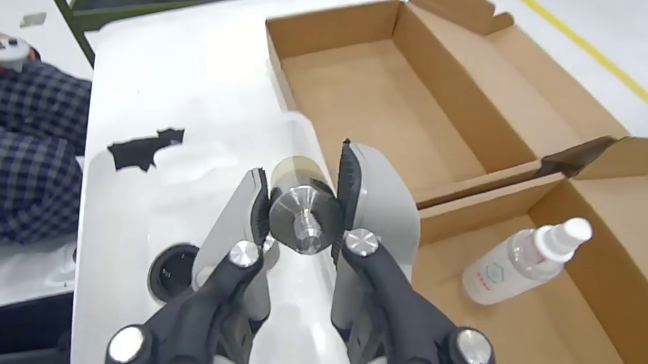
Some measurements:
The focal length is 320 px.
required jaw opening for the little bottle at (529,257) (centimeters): 3.9
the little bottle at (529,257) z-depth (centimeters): 21.5
